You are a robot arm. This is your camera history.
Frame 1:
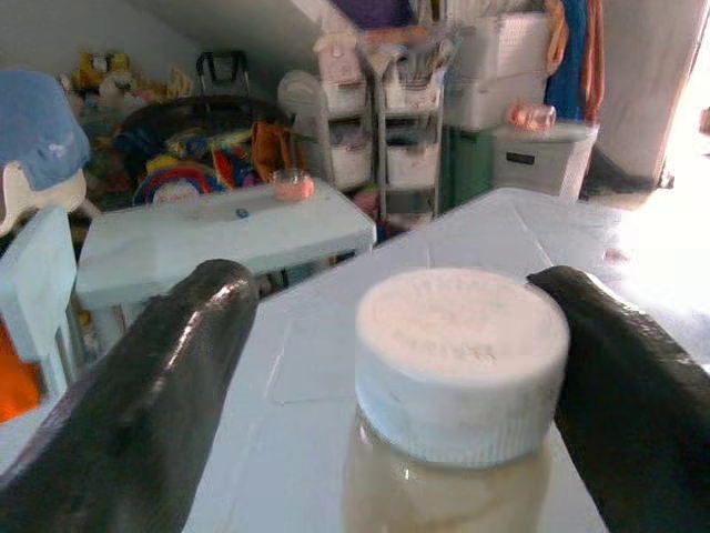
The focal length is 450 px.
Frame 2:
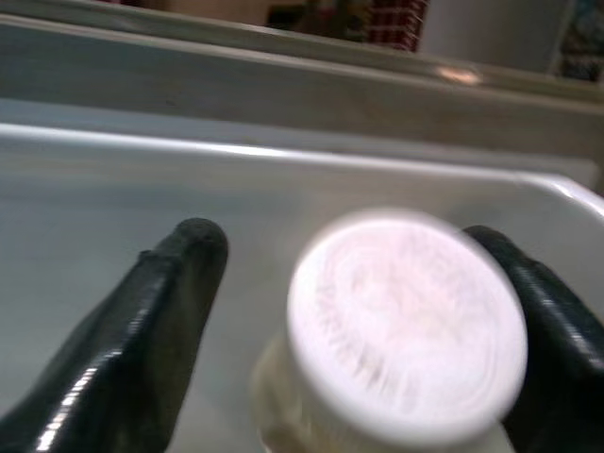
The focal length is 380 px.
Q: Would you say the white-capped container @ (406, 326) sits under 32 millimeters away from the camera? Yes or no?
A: no
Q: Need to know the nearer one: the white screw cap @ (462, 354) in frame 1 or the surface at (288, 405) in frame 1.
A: Of the white screw cap @ (462, 354) in frame 1 and the surface at (288, 405) in frame 1, the camera is closer to the white screw cap @ (462, 354) in frame 1.
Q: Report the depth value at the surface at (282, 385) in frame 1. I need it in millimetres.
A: The surface at (282, 385) in frame 1 appears at a camera distance of 280 millimeters.
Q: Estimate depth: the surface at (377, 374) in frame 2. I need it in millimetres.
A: Seen from the camera, the surface at (377, 374) in frame 2 lies at a depth of 60 millimeters.
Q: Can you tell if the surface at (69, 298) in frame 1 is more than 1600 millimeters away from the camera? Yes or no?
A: no
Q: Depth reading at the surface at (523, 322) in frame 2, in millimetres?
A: The surface at (523, 322) in frame 2 is at a depth of 67 millimeters.
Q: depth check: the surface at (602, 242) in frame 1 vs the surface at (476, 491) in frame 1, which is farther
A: Of the surface at (602, 242) in frame 1 and the surface at (476, 491) in frame 1, the more distant from the viewpoint is the surface at (602, 242) in frame 1.
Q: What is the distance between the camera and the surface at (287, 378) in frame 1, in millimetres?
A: The surface at (287, 378) in frame 1 sits 286 millimeters from the camera.
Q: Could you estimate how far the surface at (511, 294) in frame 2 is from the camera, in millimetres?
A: The distance between the lens and the surface at (511, 294) in frame 2 is 70 millimeters.
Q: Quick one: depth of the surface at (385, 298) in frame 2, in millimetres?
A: The camera is separated from the surface at (385, 298) in frame 2 by 69 millimeters.
